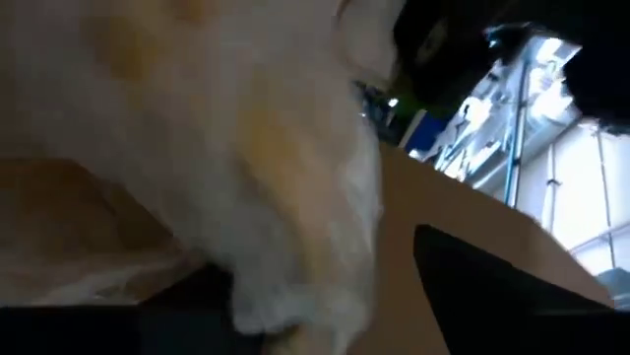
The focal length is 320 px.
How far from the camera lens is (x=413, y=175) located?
1.083ft

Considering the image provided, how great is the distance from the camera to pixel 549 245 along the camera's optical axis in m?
0.33

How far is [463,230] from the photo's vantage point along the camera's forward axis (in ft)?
0.98

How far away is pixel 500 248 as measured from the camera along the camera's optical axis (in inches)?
11.78

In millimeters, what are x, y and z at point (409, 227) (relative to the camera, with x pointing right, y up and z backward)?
(84, -43, -283)

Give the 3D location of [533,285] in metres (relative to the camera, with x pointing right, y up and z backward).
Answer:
(0.044, -0.021, -0.063)

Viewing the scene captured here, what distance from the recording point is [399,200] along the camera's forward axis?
0.30 metres

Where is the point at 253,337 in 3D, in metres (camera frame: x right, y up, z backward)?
(-0.014, -0.036, -0.072)

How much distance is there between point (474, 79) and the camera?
165 mm

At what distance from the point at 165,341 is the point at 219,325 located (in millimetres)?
16

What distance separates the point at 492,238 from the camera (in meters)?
0.31

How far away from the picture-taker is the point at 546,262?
1.003 feet

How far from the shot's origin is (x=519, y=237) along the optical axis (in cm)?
31.8
